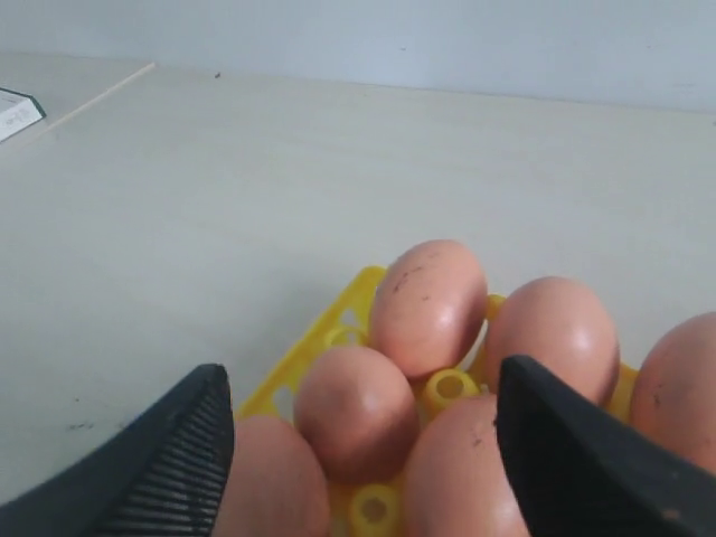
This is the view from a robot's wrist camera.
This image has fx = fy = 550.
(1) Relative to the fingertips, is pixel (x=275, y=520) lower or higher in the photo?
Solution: lower
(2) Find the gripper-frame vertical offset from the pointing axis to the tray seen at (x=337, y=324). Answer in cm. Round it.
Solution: 4 down
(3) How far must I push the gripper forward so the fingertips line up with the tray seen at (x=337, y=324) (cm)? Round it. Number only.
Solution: 11
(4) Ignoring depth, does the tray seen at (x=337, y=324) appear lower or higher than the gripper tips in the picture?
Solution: higher
